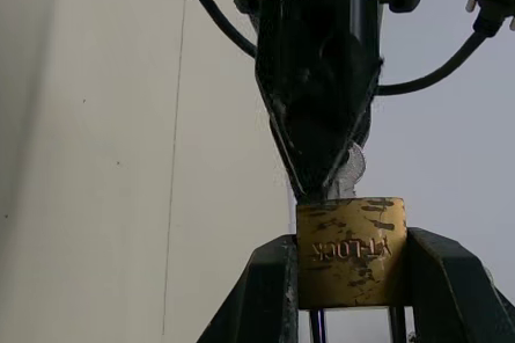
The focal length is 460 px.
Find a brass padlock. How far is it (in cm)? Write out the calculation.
Pixel: (350, 239)
Edges: (351, 199), (354, 306)
Size in pixels = sqrt((354 - 351)^2 + (306 - 199)^2) = 107 px
Physical size ≈ 2.2 cm
Depth = focal length * physical size / size in pixels = 460 * 2.2 / 107 = 9.5 cm
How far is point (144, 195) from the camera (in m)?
0.33
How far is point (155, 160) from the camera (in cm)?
34.7
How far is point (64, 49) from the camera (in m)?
0.27
